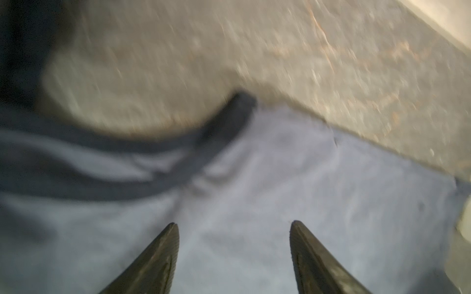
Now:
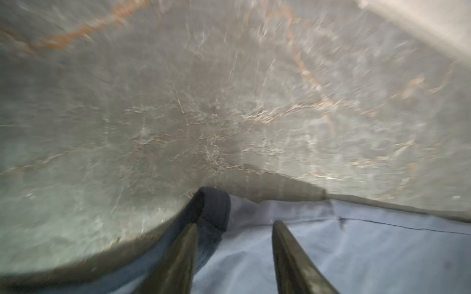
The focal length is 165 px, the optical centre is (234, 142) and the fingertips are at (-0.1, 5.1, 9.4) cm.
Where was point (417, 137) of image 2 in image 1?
[400, 92]
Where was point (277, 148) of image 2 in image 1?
[289, 76]
